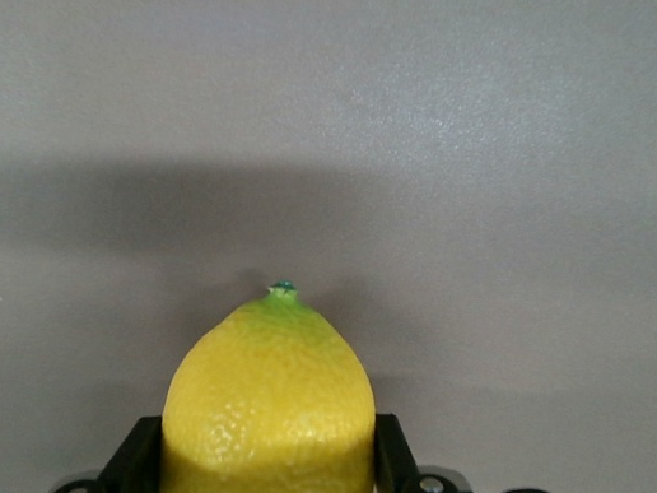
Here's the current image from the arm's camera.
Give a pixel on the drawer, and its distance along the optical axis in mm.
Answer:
The camera can't see the drawer from here.
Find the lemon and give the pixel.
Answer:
(269, 381)
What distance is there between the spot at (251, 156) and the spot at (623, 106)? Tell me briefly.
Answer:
About 114 millimeters.
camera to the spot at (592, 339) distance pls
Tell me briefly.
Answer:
Its depth is about 167 millimeters.
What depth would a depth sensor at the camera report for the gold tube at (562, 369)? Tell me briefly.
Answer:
I can't spot any gold tube.
